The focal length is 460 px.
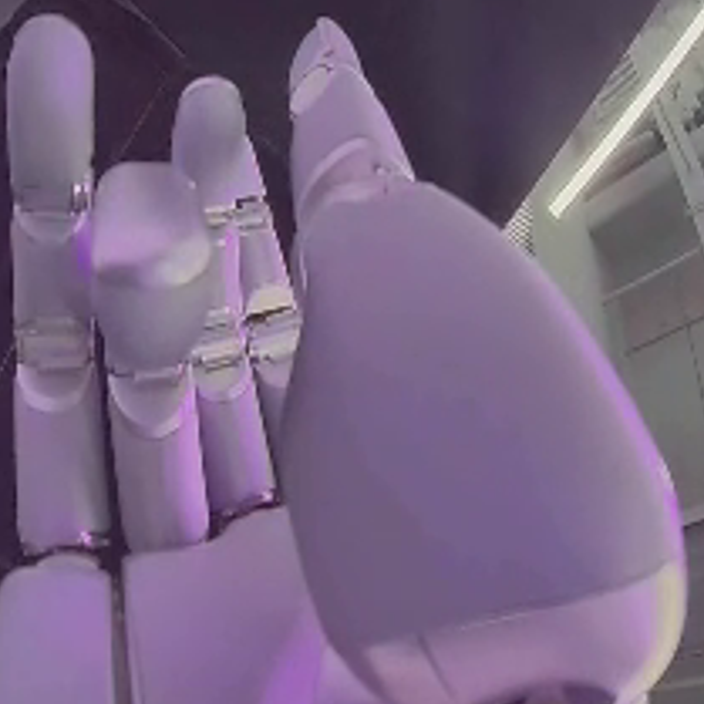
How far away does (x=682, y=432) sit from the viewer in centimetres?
226.1

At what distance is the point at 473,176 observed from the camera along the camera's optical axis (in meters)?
1.289

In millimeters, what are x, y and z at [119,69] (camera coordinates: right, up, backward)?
(-438, 400, -700)

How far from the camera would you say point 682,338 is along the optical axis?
2.383m

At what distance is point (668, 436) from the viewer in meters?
2.317

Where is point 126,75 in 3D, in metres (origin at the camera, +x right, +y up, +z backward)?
(-0.428, 0.394, -0.711)

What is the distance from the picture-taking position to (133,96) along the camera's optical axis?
0.729 m

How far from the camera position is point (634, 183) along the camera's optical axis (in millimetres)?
2481

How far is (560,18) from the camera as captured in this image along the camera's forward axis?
3.383 ft

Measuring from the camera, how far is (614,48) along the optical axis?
1.095 m

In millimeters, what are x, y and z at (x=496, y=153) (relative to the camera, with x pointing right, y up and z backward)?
(440, 467, -1257)

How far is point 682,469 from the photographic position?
2208 mm
